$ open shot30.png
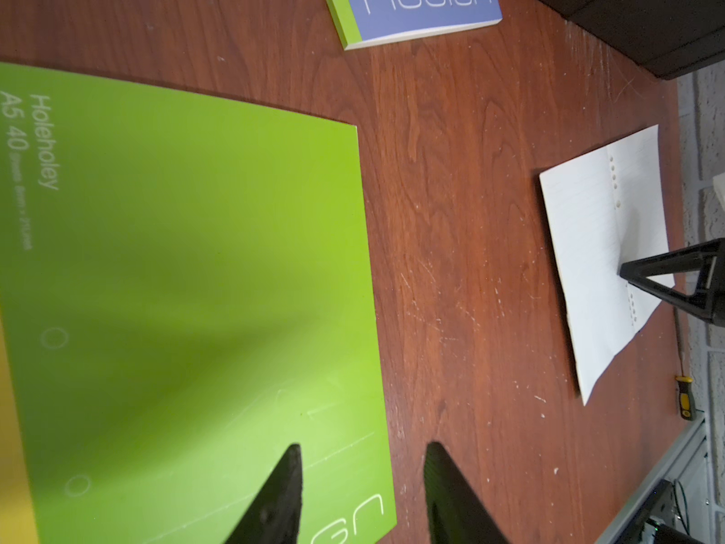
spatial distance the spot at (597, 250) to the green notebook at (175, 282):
37 centimeters.
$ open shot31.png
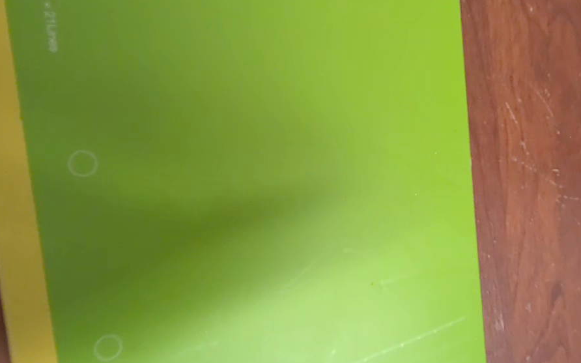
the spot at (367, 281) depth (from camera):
16 centimeters.
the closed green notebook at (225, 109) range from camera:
14 centimeters.
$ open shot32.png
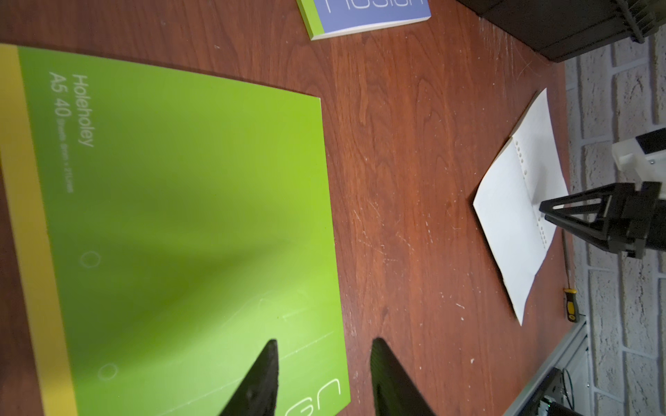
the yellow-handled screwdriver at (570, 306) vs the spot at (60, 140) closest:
The spot at (60, 140).
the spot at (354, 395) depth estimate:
18 centimeters.
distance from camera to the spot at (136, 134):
11 centimeters.
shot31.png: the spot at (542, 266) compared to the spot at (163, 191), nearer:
The spot at (163, 191).
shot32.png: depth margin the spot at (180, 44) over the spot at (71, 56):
2 centimeters.
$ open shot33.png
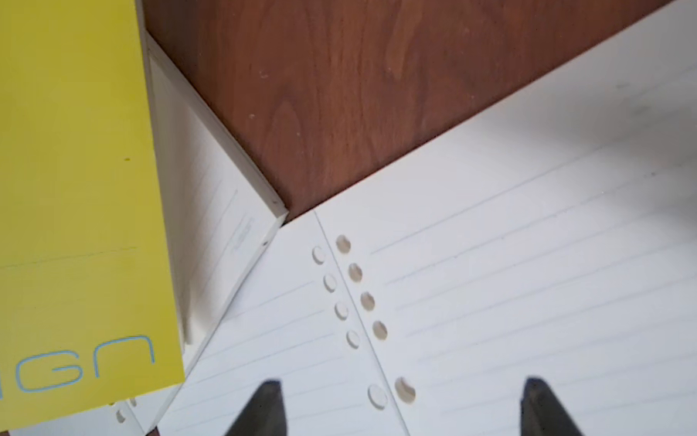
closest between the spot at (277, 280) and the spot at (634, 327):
The spot at (634, 327).
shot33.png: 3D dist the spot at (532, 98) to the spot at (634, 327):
6 centimeters.
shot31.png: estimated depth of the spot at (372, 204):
16 centimeters.
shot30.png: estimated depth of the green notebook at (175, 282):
12 centimeters.
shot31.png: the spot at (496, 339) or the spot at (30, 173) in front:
The spot at (30, 173).
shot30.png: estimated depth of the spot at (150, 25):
12 centimeters.
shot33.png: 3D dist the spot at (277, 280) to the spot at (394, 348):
5 centimeters.
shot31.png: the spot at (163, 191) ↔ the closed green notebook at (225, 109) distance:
3 centimeters.
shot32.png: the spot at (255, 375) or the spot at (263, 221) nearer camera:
The spot at (255, 375).
